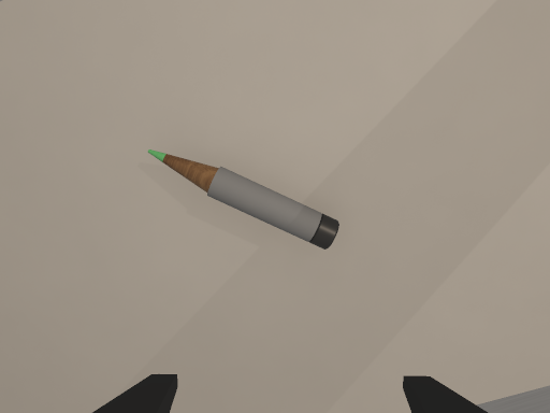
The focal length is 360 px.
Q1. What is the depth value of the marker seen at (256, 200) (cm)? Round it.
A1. 20 cm

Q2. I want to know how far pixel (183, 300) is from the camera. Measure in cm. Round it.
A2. 23 cm

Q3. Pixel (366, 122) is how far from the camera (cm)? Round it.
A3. 20 cm

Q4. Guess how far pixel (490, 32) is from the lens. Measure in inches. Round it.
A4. 7 in

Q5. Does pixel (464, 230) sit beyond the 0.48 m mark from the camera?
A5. nope

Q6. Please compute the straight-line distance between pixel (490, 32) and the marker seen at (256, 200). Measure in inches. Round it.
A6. 6 in

